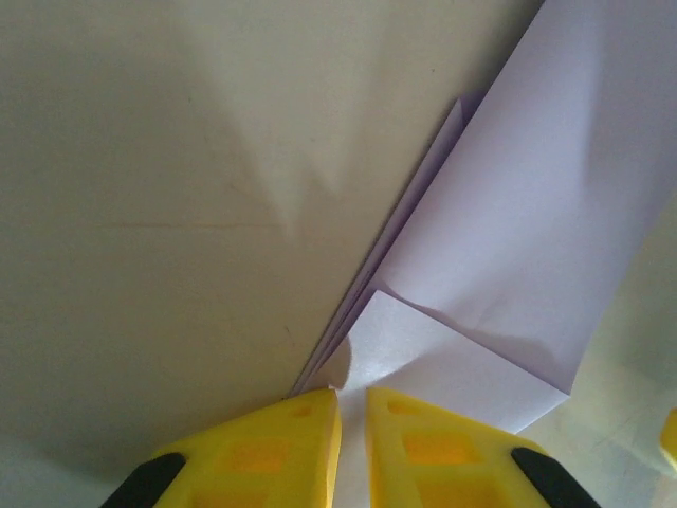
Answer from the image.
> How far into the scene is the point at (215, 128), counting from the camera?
~6.6 cm.
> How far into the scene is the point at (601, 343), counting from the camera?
~15.0 cm.
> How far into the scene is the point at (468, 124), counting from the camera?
~9.1 cm.
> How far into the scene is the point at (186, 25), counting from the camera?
~6.0 cm.
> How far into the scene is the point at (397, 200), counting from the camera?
~8.7 cm.
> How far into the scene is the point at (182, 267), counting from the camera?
~6.8 cm.
